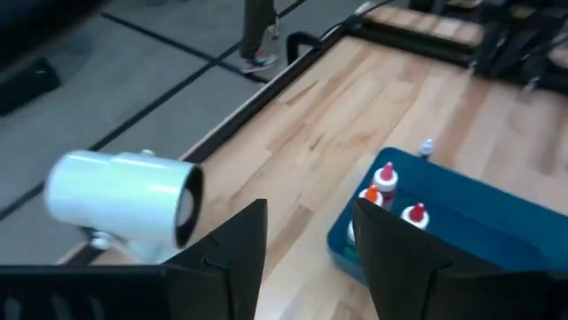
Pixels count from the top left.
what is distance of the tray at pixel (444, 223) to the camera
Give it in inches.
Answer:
It's about 16.2in away.
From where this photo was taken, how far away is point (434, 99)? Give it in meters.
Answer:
I'd estimate 0.573m.
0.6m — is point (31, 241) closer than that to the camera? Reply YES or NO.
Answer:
NO
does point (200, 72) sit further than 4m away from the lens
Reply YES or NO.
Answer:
NO
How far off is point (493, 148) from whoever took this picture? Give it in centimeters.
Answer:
Around 48.5cm.
